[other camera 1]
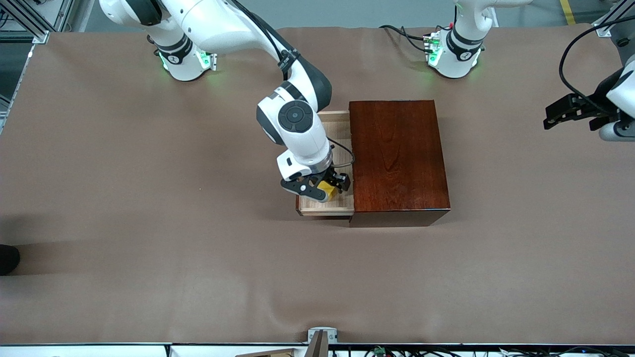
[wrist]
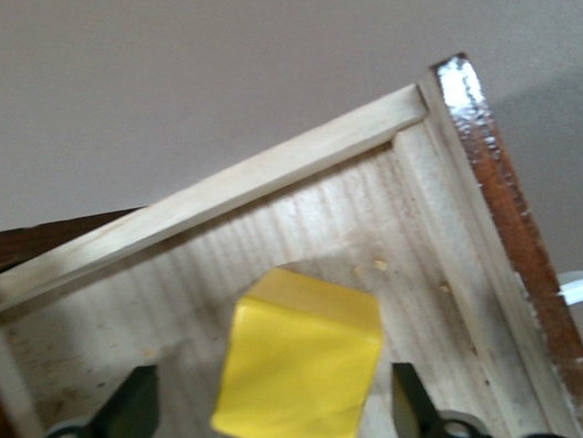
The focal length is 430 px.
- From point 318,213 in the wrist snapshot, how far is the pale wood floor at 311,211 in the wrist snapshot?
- 0.3cm
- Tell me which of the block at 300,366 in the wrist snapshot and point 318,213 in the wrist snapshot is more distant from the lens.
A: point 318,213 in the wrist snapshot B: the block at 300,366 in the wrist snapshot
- A
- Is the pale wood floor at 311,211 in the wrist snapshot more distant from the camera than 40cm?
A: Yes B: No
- B
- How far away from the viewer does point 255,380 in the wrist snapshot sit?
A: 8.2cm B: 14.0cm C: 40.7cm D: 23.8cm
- B
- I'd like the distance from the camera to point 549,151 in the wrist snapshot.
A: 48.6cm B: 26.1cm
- B
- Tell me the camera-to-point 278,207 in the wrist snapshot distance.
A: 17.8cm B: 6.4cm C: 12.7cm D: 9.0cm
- A
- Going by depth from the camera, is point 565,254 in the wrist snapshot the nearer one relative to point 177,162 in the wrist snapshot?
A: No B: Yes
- B
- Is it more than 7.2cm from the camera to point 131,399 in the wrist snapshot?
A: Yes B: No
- A
